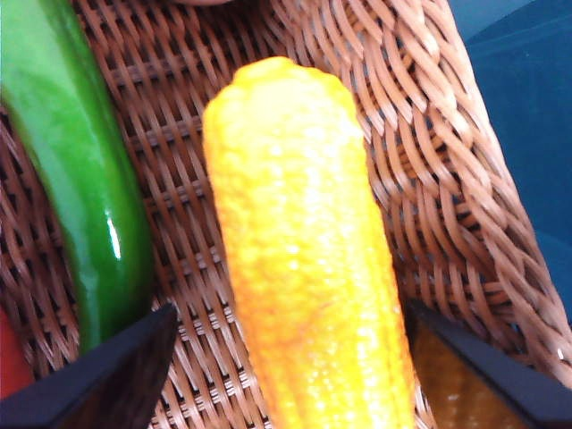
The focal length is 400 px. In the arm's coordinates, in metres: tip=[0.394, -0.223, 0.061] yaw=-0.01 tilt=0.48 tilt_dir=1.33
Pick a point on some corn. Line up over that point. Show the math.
Corn: at (304, 259)
Going straight down, the gripper lands at: (296, 312)
Offset right in the image ≈ -0.001 m
Offset up in the image ≈ 0.016 m
Image right, in the arm's axes = (cos(yaw), sin(yaw)) = (cos(-0.01), sin(-0.01)) = (1.000, -0.010)
Image up, in the arm's axes = (-sin(yaw), cos(yaw)) = (0.010, 1.000)
Move = offset right × image right + offset up × image up = -0.001 × (1.000, -0.010) + 0.016 × (0.010, 1.000) = (-0.001, 0.016) m
Target = tip + move = (0.394, -0.223) + (-0.001, 0.016) = (0.393, -0.207) m
Length of the move = √((-0.001)² + 0.016²) = 0.016 m
Lined up before moving (within 0.02 m)? 0.016 < 0.02, so yes
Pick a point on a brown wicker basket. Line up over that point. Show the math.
Brown wicker basket: at (429, 179)
Going straight down, the gripper lands at: (296, 312)
Offset right in the image ≈ 0.034 m
Offset up in the image ≈ 0.037 m
Image right, in the arm's axes = (cos(yaw), sin(yaw)) = (cos(-0.01), sin(-0.01)) = (1.000, -0.010)
Image up, in the arm's axes = (-sin(yaw), cos(yaw)) = (0.010, 1.000)
Move = offset right × image right + offset up × image up = 0.034 × (1.000, -0.010) + 0.037 × (0.010, 1.000) = (0.034, 0.037) m
Target = tip + move = (0.394, -0.223) + (0.034, 0.037) = (0.428, -0.186) m
Length of the move = √(0.034² + 0.037²) = 0.050 m
Lined up before moving (within 0.02 m)? 0.050 ≥ 0.02, so no
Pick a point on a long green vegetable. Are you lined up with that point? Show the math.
Long green vegetable: at (81, 179)
Going straight down, the gripper lands at: (296, 312)
Offset right in the image ≈ -0.060 m
Offset up in the image ≈ 0.038 m
Image right, in the arm's axes = (cos(yaw), sin(yaw)) = (cos(-0.01), sin(-0.01)) = (1.000, -0.010)
Image up, in the arm's axes = (-sin(yaw), cos(yaw)) = (0.010, 1.000)
Move = offset right × image right + offset up × image up = -0.060 × (1.000, -0.010) + 0.038 × (0.010, 1.000) = (-0.060, 0.039) m
Target = tip + move = (0.394, -0.223) + (-0.060, 0.039) = (0.334, -0.184) m
Length of the move = √((-0.060)² + 0.039²) = 0.072 m
Lined up (within 0.02 m)? 0.072 ≥ 0.02, so no
